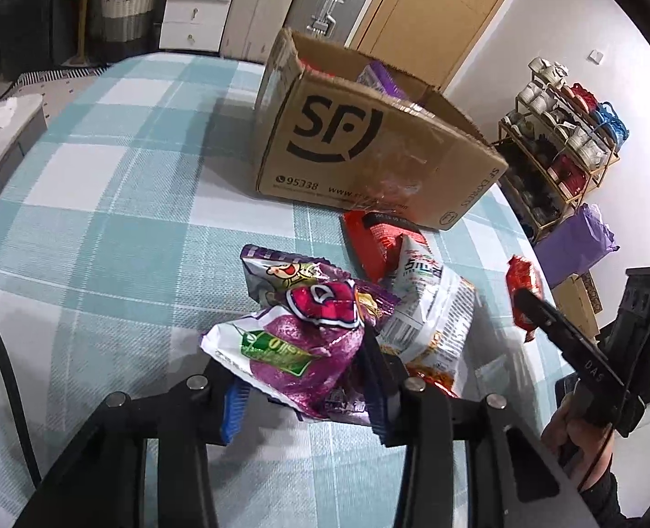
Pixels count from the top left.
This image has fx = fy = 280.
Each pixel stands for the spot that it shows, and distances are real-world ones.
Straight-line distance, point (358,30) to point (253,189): 2.247 m.
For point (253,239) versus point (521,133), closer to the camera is point (253,239).
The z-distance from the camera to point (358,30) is 1.604 m.
